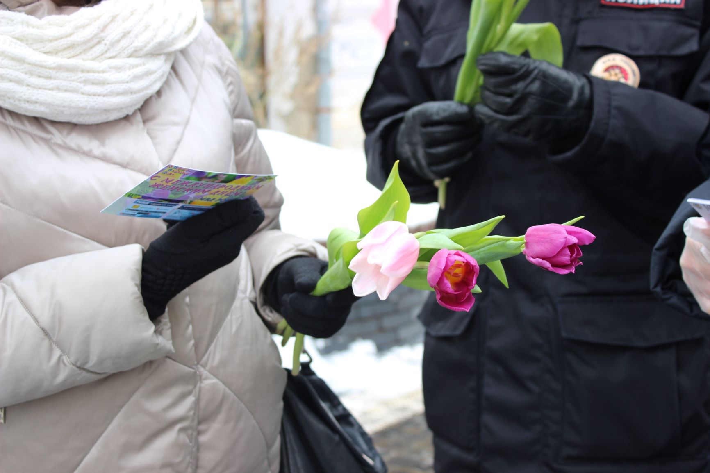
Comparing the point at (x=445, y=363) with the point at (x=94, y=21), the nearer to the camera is the point at (x=94, y=21).
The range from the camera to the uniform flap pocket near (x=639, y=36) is 1.4 meters.
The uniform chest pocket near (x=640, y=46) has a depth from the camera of 1.4 meters.
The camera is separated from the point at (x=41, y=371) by 1.0 meters.
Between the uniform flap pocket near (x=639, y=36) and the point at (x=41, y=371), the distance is 0.9 meters.
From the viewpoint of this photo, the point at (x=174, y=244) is 1.1 meters away.
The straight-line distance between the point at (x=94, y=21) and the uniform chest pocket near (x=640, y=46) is 0.7 meters.
